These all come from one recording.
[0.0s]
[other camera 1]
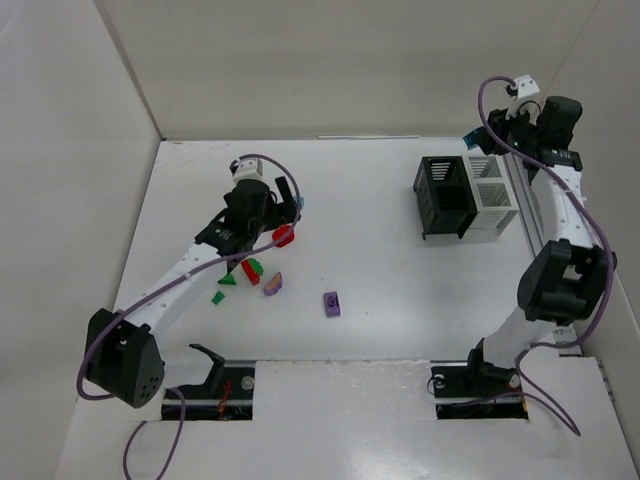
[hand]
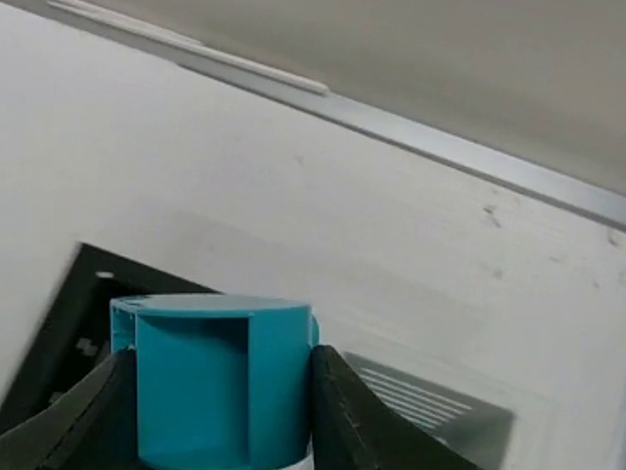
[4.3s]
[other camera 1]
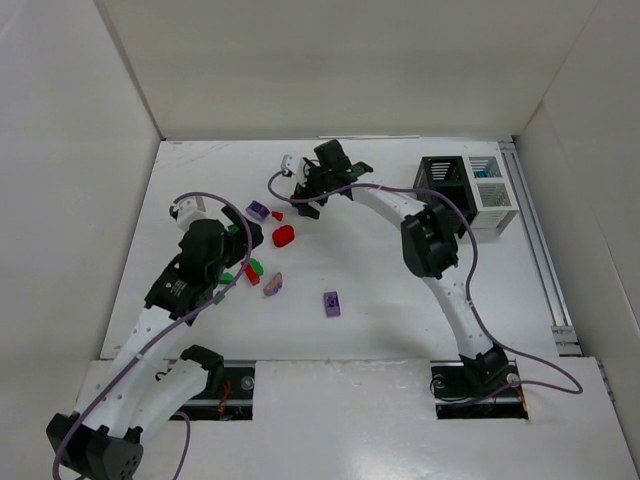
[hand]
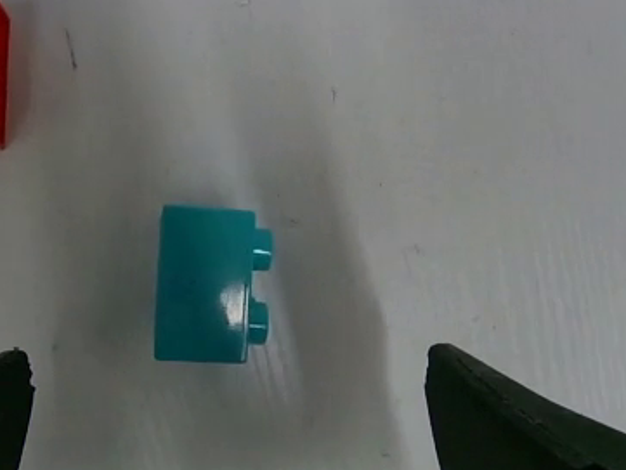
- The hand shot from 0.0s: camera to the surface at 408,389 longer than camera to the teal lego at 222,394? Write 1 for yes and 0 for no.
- 1
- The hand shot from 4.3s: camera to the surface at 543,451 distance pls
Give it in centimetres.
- Its depth is about 9.1 cm.
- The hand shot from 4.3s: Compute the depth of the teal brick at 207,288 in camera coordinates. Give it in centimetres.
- About 13.9 cm from the camera.
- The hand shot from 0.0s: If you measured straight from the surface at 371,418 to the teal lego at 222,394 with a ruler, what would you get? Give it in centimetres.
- I'd say 4.0 cm.
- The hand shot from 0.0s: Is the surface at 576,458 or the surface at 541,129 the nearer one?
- It looks like the surface at 576,458 is nearer.
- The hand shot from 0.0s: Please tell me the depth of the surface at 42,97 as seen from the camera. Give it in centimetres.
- The camera is 47.5 cm from the surface at 42,97.
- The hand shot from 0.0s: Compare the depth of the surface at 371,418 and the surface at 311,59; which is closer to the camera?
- Should be the surface at 371,418.
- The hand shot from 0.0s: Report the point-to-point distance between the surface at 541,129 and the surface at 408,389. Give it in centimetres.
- About 24.4 cm.
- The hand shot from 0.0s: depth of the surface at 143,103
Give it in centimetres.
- It's 48.0 cm away.
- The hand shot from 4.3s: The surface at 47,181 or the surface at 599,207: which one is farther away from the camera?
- The surface at 599,207, I'd say.
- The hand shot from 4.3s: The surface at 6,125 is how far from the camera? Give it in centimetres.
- Its depth is about 15.6 cm.
